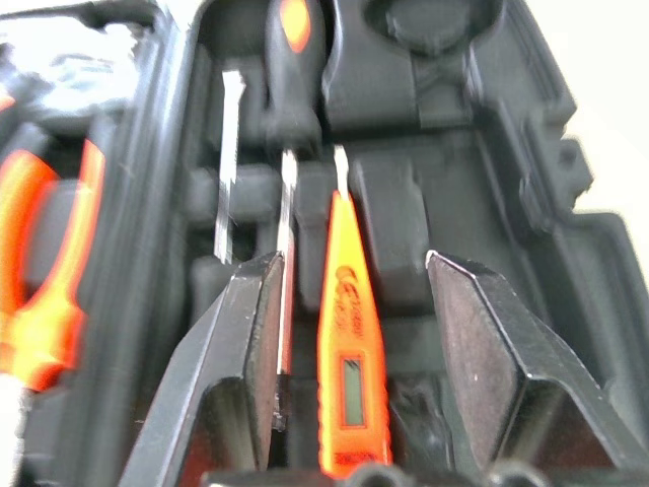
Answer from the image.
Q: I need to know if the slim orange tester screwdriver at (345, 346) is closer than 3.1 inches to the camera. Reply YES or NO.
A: NO.
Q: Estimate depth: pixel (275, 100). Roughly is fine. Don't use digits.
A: Six inches.
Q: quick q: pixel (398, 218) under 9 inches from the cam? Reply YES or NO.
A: YES.
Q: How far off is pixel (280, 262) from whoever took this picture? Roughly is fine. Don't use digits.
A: Six inches.
